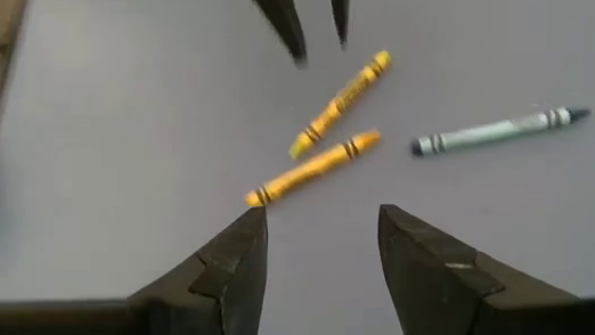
which is nearer, the spot at pixel (x=171, y=0) or the spot at pixel (x=528, y=289)
The spot at pixel (x=528, y=289)
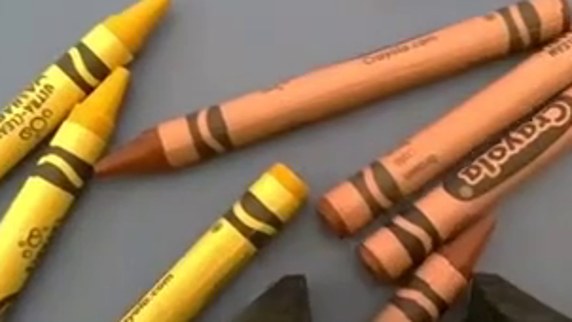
which is nearer, the spot at pixel (x=307, y=125) or the spot at pixel (x=275, y=288)
The spot at pixel (x=275, y=288)
